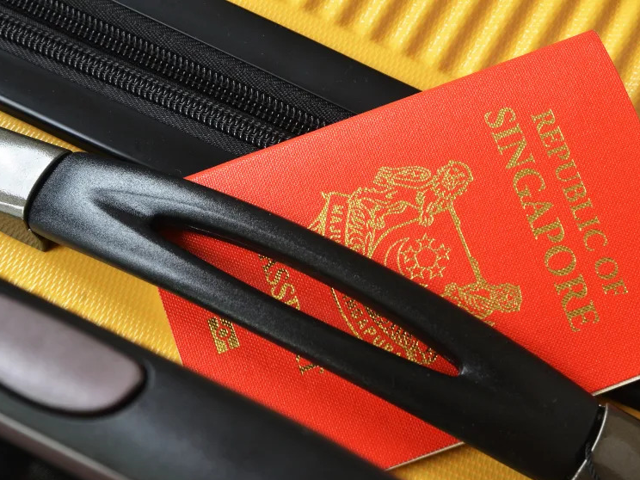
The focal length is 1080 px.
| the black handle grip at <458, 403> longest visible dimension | 13.3 centimeters |
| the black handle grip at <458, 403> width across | 2.5 centimeters |
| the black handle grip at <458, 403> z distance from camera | 23.7 centimeters |
